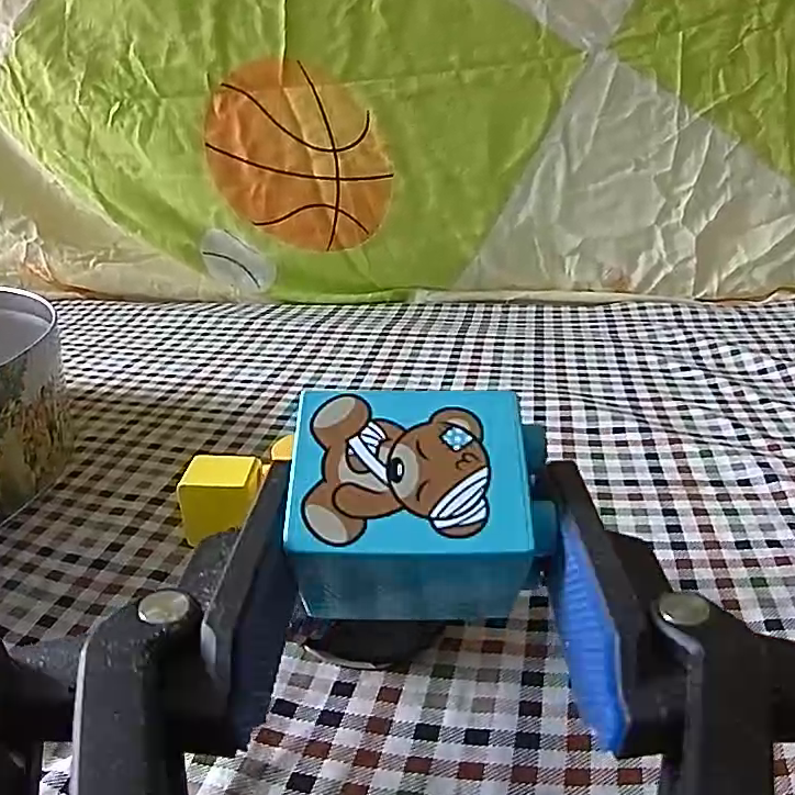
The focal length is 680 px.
Where, right or left, would the yellow cube at (219, 486) be in a top-bottom flipped copy of the picture? Answer in JSON. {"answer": "left"}
Poking the yellow cube at (219, 486) so it drifts away from the blue bear block at (407, 516): right or left side, as the camera sees it? Answer in JSON. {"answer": "right"}
